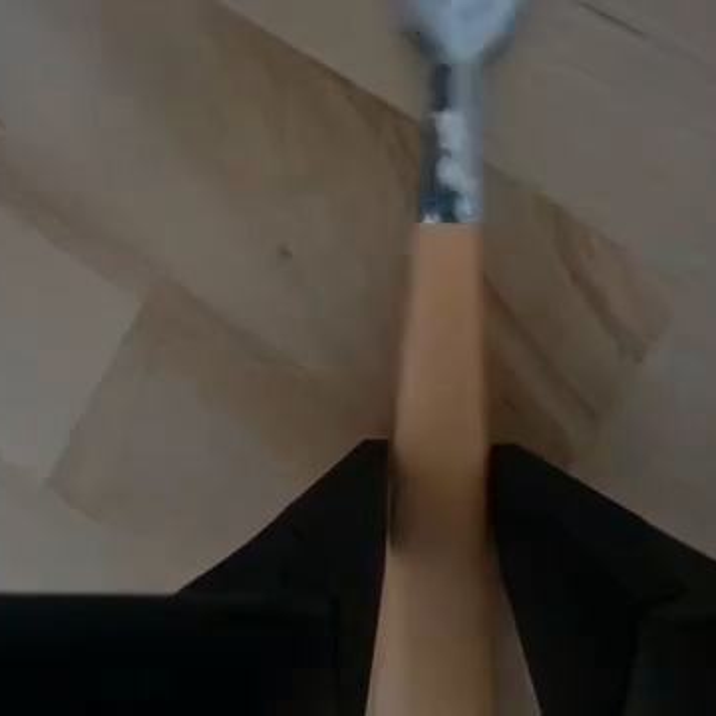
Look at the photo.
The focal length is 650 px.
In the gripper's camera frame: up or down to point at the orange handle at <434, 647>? down
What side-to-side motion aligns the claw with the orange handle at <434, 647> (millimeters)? 3 millimeters left
